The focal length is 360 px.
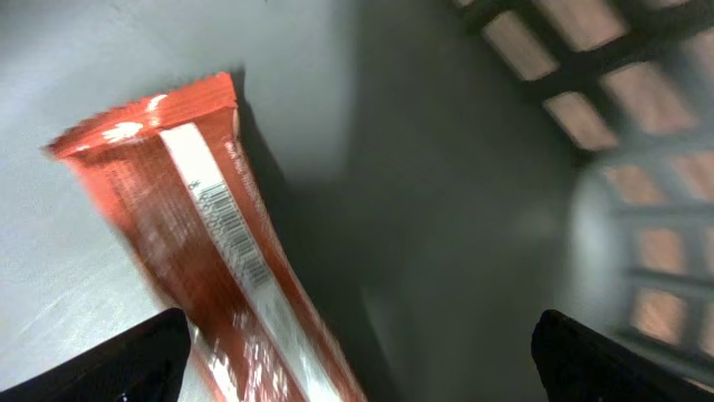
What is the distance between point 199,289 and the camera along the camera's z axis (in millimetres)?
113

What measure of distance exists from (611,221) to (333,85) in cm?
12.6

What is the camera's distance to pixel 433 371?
0.136 meters

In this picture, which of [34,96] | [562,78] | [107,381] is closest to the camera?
[107,381]

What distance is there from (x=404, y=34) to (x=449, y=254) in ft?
0.279

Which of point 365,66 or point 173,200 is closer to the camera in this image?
point 173,200

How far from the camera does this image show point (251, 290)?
0.382 ft

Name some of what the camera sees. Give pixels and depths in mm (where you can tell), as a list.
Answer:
- mesh basket (625, 145)
- barcode (228, 218): 115 mm

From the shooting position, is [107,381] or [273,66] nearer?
[107,381]

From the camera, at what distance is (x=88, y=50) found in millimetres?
112

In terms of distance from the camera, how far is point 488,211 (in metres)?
0.142

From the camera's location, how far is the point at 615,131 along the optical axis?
0.130 metres

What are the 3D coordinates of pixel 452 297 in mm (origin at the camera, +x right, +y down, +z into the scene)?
(35, 37, 139)

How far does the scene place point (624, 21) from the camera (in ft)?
0.343

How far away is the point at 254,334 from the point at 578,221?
0.135m

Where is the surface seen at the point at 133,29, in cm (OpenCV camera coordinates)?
(-7.3, -5.5, 11.5)

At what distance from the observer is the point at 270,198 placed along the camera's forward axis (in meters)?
0.127

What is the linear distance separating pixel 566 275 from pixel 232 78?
15.1cm
